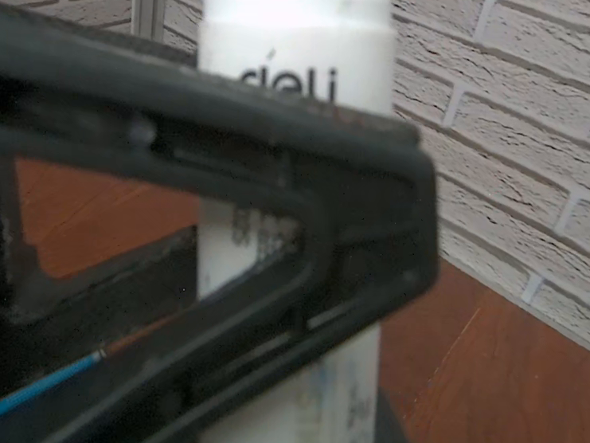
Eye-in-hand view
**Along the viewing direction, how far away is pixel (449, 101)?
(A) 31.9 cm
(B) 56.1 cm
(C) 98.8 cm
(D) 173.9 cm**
(B) 56.1 cm

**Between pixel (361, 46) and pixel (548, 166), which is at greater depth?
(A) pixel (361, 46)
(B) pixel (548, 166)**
(B) pixel (548, 166)

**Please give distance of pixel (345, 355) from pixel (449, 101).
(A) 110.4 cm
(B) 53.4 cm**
(B) 53.4 cm

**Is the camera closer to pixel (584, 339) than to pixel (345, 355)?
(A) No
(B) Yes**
(A) No

